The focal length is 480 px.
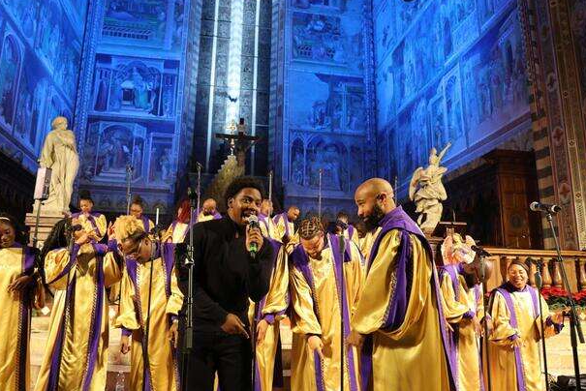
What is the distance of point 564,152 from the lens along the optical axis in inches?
357

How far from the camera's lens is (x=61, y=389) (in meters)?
3.73

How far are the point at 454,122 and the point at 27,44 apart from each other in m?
11.4

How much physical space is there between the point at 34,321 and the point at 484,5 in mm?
11919

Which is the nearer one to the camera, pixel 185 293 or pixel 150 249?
pixel 185 293

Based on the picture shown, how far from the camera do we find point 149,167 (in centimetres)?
1667

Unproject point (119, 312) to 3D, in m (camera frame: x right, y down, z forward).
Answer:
(-1.40, 0.94, 3.89)

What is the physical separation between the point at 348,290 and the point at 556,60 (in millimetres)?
7845

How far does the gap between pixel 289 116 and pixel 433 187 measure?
9207 mm

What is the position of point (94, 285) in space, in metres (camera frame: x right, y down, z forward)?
(-1.66, 0.75, 4.04)

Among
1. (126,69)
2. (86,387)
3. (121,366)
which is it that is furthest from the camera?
(126,69)

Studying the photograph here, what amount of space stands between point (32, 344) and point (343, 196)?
1341cm

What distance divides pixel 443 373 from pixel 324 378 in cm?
148

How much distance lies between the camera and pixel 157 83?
17.4 m

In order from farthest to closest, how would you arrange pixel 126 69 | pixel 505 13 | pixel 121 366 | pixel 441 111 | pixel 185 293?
1. pixel 126 69
2. pixel 441 111
3. pixel 505 13
4. pixel 121 366
5. pixel 185 293

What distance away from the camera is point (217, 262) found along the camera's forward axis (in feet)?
8.28

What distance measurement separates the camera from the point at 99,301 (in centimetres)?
402

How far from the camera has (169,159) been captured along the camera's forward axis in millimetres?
16888

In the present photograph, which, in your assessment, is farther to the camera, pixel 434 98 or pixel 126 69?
pixel 126 69

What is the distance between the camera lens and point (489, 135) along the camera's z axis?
11502mm

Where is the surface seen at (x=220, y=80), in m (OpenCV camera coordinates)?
(-2.82, -4.45, 18.76)

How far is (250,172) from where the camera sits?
18313mm

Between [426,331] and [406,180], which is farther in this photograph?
[406,180]
